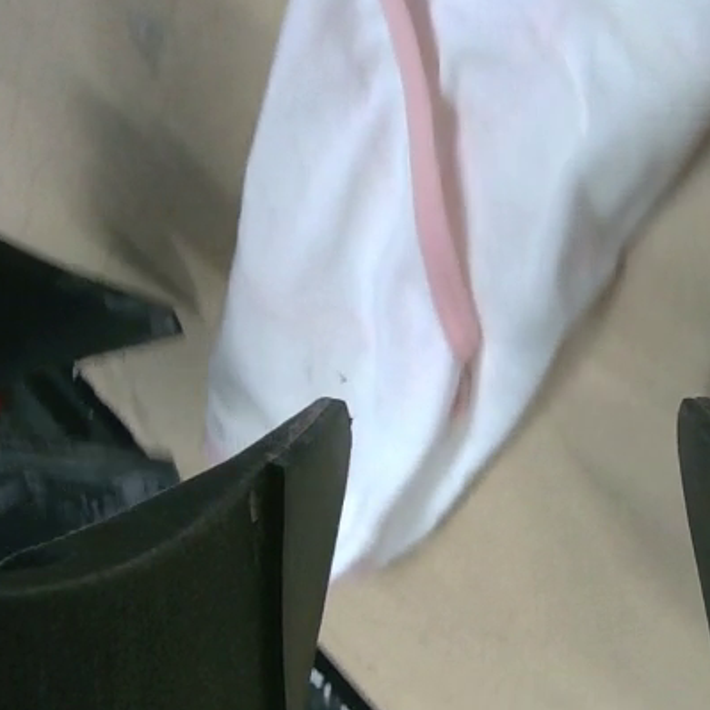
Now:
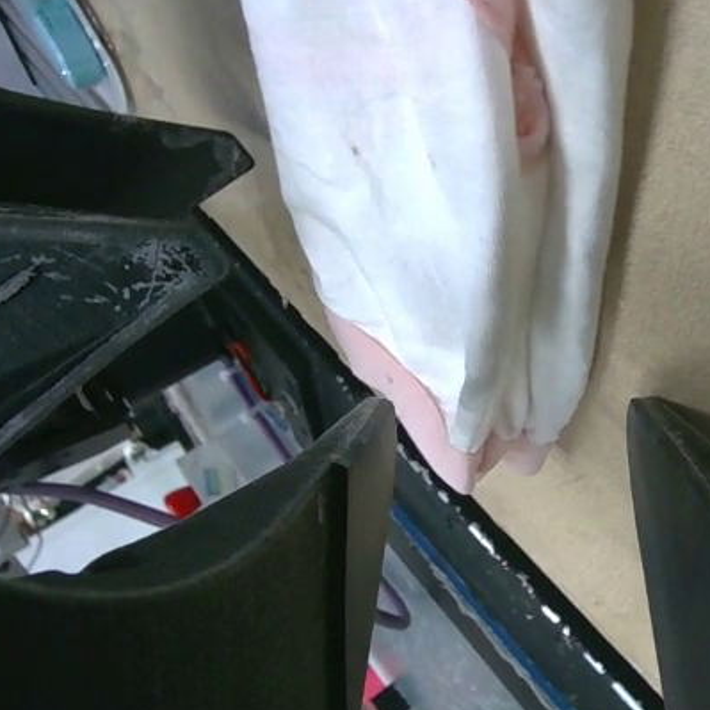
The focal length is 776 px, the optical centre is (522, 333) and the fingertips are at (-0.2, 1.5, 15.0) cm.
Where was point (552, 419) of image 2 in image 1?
[392, 551]
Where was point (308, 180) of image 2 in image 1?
[250, 377]
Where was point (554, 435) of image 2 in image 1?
[387, 560]
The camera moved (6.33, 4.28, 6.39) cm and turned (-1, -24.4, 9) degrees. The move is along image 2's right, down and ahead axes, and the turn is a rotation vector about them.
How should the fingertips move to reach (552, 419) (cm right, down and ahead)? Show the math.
In image 1: (392, 551)
Lens distortion: small
With the camera's turn undone = (392, 551) rotated by (1, 24.4, -9) degrees = (763, 534)
Shift in x = 763 - 552 = 211 px
Pixels from centre = 763 - 522 = 241 px
Depth = (focal length · move right - pixels from centre · move ahead) / shift = (776 · 6.33 - 241 · 6.39) / 211 = (4912.08 - 1539.99) / 211 = 3372.09 / 211 = 16.0 cm
Right of the camera = (x - centre x) · depth / focal length = (552 - 522) · 16.0 / 776 = 0.6 cm
Down from the camera = (y - centre y) · depth / focal length = (419 - 333) · 16.0 / 776 = 1.8 cm
From the fingertips = (right, down, depth) - fingertips = (0.6, 1.8, 16.0) - (-0.2, 1.5, 15.0) = (0.8, 0.3, 1.0) cm
Between the fingers? yes
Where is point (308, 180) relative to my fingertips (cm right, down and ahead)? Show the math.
In image 1: (250, 377)
Lens distortion: small
With the camera's turn undone = (250, 377) rotated by (1, 24.4, -9) degrees = (598, 376)
Shift in x = 598 - 308 = 290 px
Pixels from centre = 598 - 522 = 76 px
Depth = (focal length · move right - pixels from centre · move ahead) / shift = (776 · 6.33 - 76 · 6.39) / 290 = (4912.08 - 485.64) / 290 = 4426.44 / 290 = 15.3 cm
Right of the camera = (x - centre x) · depth / focal length = (308 - 522) · 15.3 / 776 = -4.2 cm
Down from the camera = (y - centre y) · depth / focal length = (180 - 333) · 15.3 / 776 = -3.0 cm
From the fingertips = (right, down, depth) - fingertips = (-4.2, -3.0, 15.3) - (-0.2, 1.5, 15.0) = (-4.0, -4.5, 0.3) cm
Between the fingers? no
